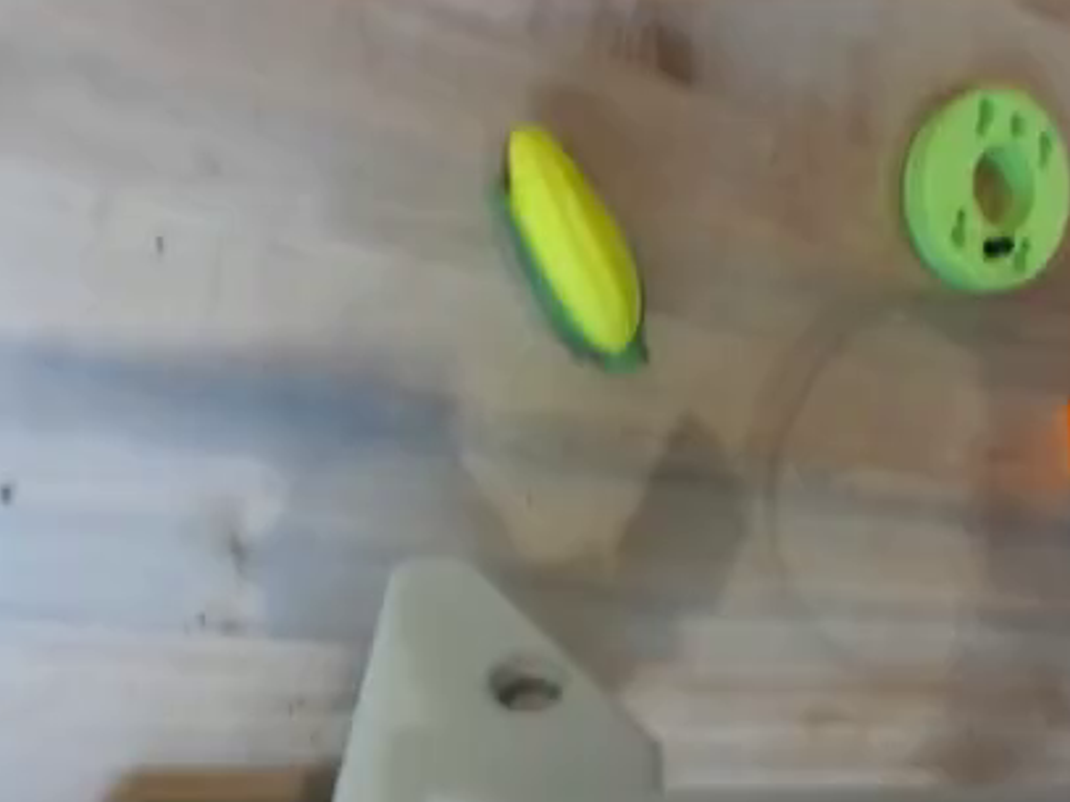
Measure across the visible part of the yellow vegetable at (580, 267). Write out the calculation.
True size ≈ 10.0 cm
Edge pixels: (521, 124), (623, 369)
Size in pixels = sqrt((623 - 521)^2 + (369 - 124)^2) = 265 px
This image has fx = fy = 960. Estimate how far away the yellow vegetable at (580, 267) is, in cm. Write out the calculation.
Depth = focal length * true size / size in pixels = 960 * 10.0 / 265 = 36.2 cm
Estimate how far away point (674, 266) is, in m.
0.399
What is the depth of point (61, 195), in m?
0.308
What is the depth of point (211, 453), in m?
0.329
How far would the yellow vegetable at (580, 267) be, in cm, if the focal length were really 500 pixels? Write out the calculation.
Depth = focal length * true size / size in pixels = 500 * 10.0 / 265 = 18.9 cm
